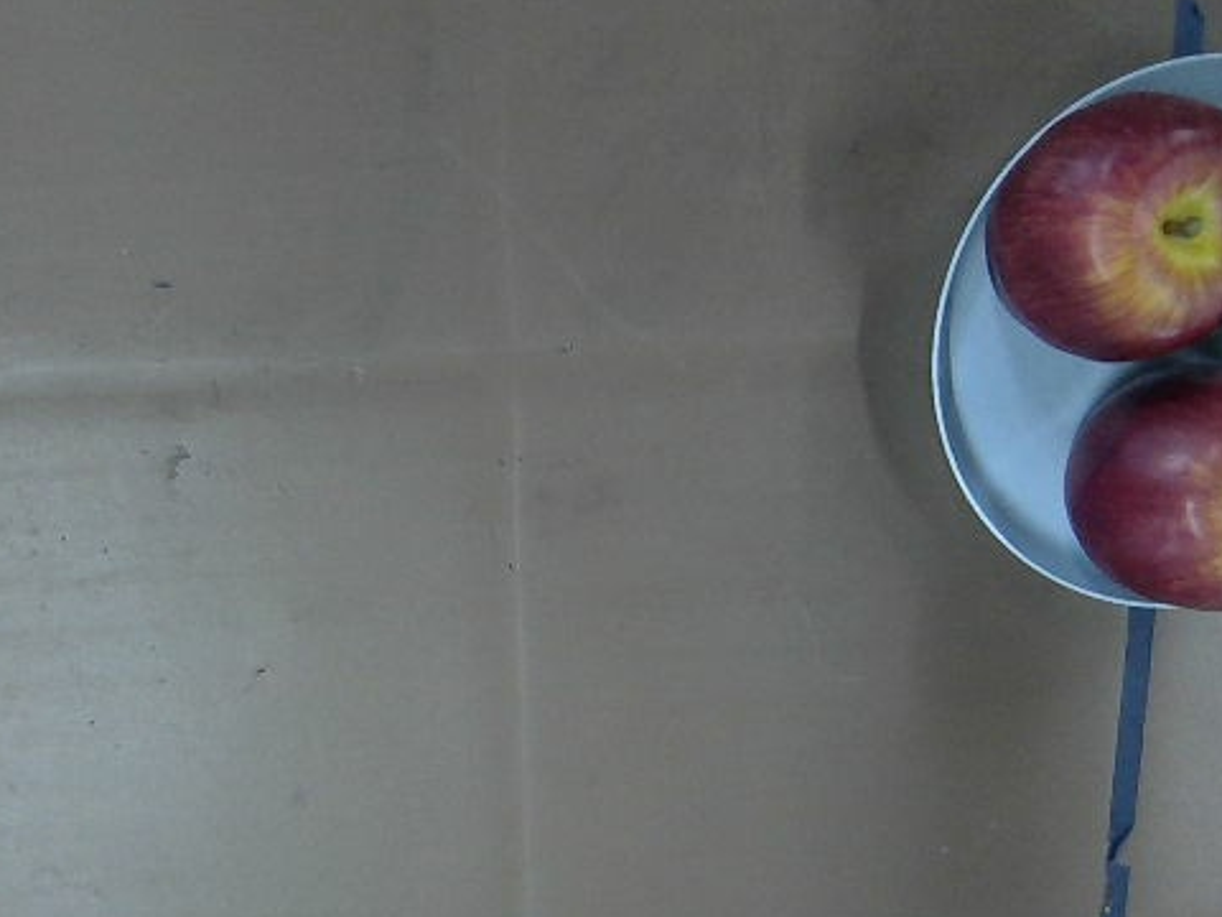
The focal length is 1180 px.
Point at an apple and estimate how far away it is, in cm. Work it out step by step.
Position in the image: (1131, 225)
Edge pixels: (1131, 92), (1131, 360)
Span in the image = 360 - 92 = 268 px
Real span ≈ 7.7 cm
Distance from the camera = focal length * real span / span in the image = 1180 * 7.7 / 268 = 33.9 cm
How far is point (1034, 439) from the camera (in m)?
0.410
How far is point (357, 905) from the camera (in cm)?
45.5
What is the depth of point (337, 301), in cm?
40.3
